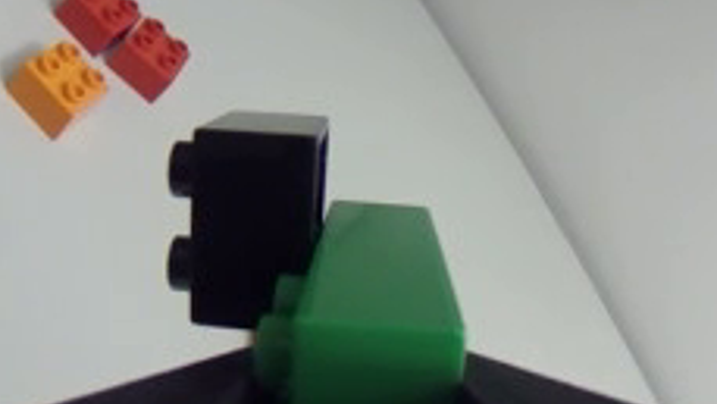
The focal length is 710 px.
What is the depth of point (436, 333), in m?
0.077
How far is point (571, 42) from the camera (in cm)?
72.7
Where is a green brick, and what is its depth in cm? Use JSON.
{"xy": [364, 380], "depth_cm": 7.7}
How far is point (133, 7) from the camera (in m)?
0.338
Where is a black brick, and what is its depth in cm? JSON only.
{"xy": [255, 214], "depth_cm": 10.6}
